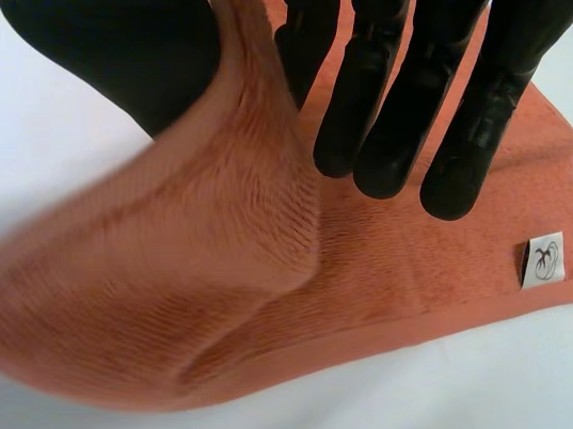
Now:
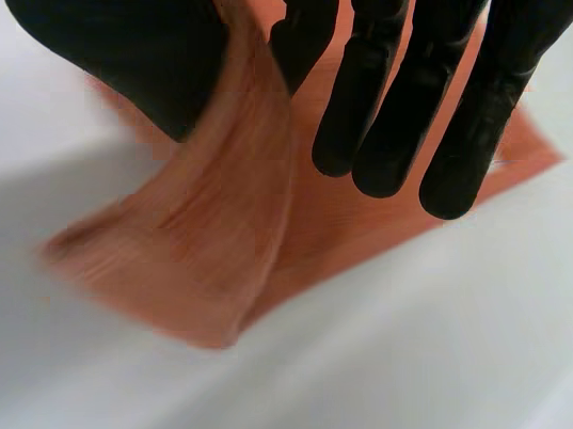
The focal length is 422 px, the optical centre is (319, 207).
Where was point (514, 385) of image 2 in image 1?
out of view
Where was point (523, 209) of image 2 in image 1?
out of view
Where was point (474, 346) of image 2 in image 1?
out of view
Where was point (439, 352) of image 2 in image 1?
out of view
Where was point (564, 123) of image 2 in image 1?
out of view
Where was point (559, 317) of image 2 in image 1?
out of view
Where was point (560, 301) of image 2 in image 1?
out of view
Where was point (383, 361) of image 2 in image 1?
out of view
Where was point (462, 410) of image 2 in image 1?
out of view
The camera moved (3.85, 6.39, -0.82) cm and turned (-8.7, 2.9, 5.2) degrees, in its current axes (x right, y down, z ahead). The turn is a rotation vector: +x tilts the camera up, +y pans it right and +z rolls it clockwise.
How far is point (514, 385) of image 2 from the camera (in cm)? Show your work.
In image 1: out of view, so can't triangulate
Depth ≈ 29.1 cm
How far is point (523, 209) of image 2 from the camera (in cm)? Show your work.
In image 1: out of view, so can't triangulate
Depth ≈ 32.7 cm
